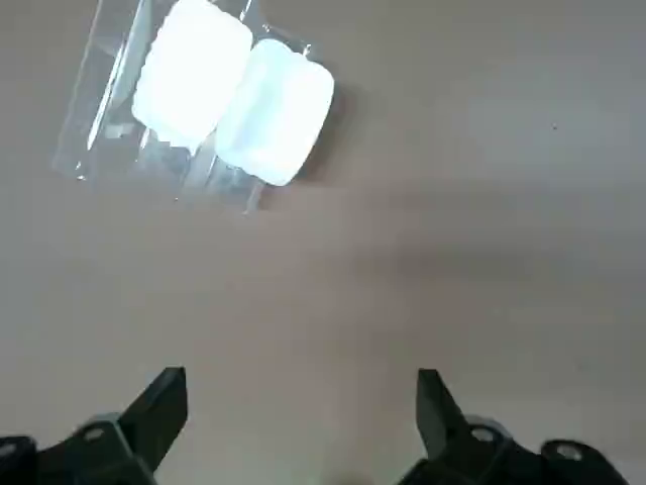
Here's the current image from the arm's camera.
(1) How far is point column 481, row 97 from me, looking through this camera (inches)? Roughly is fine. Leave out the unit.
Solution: 22
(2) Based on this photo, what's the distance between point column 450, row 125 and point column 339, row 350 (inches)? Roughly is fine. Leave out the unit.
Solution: 15
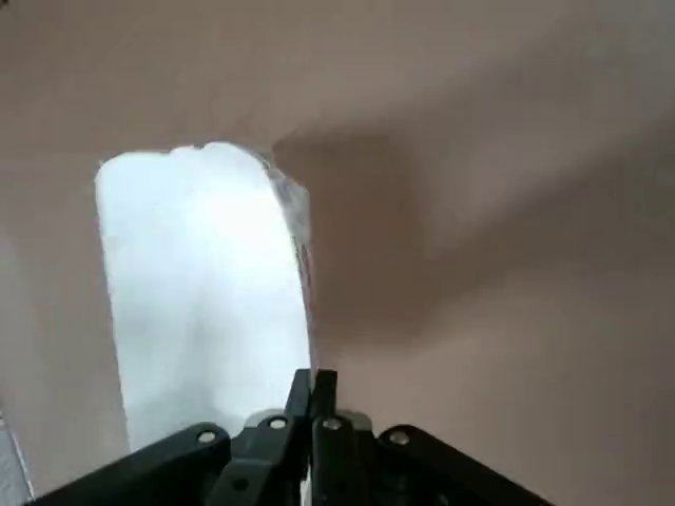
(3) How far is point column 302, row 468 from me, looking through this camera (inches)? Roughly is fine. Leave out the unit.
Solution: 5
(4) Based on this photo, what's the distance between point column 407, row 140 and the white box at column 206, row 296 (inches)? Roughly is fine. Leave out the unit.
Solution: 6
